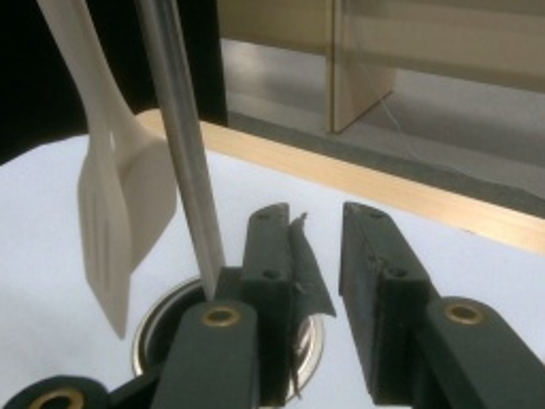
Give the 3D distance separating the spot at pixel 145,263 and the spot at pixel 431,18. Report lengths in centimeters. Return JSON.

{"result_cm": 141.1}

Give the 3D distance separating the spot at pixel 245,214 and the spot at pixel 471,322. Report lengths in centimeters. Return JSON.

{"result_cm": 42.7}

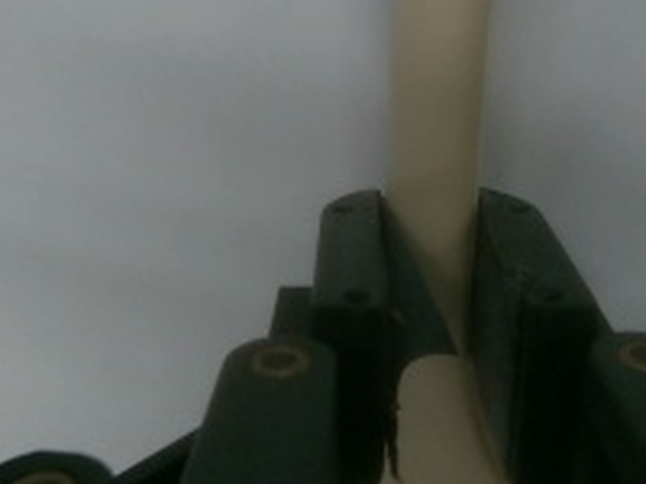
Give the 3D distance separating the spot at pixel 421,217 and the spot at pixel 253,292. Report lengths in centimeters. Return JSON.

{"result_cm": 4.9}

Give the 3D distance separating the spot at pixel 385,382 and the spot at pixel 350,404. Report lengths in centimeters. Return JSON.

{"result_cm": 0.5}

